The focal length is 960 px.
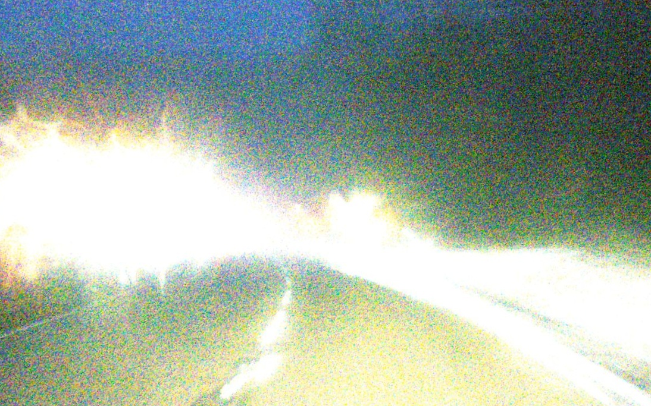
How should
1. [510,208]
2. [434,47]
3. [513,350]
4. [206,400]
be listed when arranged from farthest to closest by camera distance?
[434,47] → [510,208] → [513,350] → [206,400]

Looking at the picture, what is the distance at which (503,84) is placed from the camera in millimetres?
45612

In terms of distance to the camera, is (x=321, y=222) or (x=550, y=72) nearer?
(x=550, y=72)

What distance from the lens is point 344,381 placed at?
9861 millimetres

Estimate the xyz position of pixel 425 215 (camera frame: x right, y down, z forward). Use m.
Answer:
(5.35, 0.63, 51.49)

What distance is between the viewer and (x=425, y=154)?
5154 cm

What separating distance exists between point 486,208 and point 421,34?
15.1m

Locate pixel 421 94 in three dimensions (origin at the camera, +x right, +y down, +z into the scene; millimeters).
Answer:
(4971, -5332, 49586)

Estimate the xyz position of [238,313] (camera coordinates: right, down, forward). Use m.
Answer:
(-1.52, 1.87, 17.16)

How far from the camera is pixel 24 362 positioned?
11098 millimetres

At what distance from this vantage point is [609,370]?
10033 millimetres

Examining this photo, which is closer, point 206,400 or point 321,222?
point 206,400

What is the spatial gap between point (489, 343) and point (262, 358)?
354cm

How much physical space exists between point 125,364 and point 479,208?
30192 mm

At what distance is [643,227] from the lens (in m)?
22.0

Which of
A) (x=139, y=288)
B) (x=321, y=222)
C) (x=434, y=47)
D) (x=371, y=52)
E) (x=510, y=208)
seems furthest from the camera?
(x=371, y=52)

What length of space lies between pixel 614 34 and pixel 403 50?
27349 millimetres

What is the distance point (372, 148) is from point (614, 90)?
98.2 feet

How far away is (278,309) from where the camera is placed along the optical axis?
18.3 m

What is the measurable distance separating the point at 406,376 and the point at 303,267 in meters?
47.4

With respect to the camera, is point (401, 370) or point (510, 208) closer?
point (401, 370)

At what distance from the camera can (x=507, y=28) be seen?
27410mm

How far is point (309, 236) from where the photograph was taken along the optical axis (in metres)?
57.6
